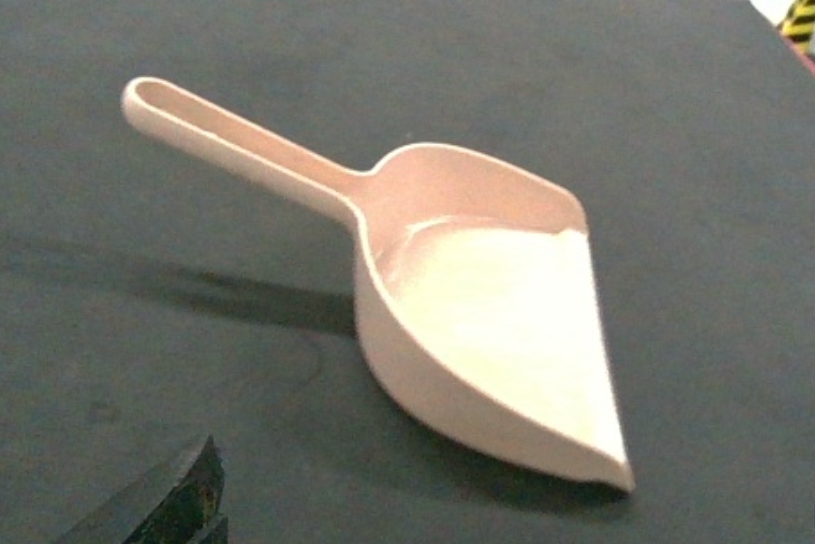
<question>So how long's the handle at pixel <160, 108>?</question>
<answer>0.120 m</answer>
